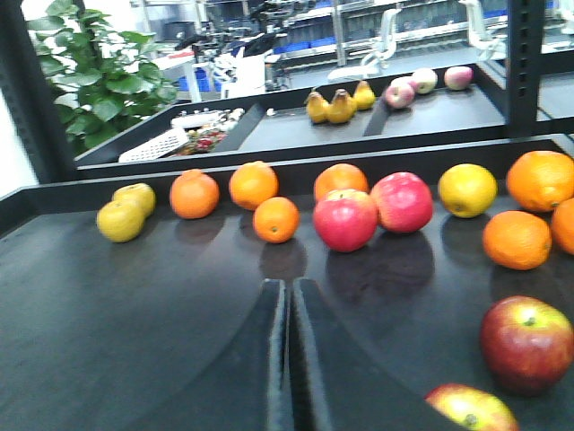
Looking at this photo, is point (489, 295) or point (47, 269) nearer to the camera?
point (489, 295)

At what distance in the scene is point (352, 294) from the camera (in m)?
0.577

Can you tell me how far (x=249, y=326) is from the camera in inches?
3.58

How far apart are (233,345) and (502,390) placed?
0.409 meters

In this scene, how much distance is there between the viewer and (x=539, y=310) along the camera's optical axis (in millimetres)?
384

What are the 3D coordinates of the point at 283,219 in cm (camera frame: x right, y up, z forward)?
(-0.2, -2.9, 71.3)

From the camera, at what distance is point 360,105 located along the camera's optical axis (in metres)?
1.477

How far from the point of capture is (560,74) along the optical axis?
142.7 centimetres

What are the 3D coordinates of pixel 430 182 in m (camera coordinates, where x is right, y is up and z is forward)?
(0.280, 0.037, 0.853)

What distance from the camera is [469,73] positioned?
1.451 meters

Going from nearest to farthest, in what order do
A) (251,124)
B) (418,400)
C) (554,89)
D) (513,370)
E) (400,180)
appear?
(418,400) < (513,370) < (400,180) < (554,89) < (251,124)

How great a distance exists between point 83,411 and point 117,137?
1.098 m

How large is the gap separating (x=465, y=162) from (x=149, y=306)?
601mm

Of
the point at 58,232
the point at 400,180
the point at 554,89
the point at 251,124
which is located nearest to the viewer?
the point at 400,180

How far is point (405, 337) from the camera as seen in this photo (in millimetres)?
491

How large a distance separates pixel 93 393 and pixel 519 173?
2.118 ft

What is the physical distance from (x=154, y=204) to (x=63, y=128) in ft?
1.085

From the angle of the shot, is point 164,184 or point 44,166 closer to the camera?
point 164,184

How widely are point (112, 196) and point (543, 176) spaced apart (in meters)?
0.857

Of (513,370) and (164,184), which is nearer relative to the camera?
(513,370)

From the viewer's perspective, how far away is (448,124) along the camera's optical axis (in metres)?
1.175

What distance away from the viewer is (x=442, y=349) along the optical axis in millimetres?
465

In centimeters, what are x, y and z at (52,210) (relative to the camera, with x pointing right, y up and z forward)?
(-55.5, -2.1, 107.0)
